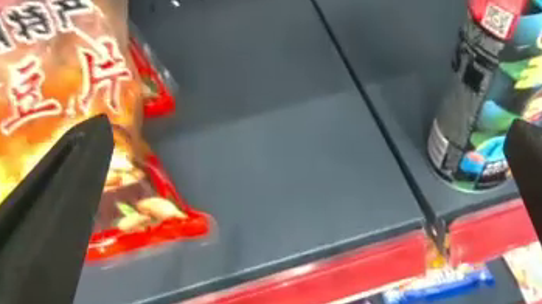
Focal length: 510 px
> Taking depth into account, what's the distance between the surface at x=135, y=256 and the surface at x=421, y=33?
approx. 32.4 centimeters
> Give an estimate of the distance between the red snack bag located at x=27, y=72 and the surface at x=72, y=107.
approx. 4.1 centimeters
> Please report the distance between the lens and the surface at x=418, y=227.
approx. 36.6 centimeters
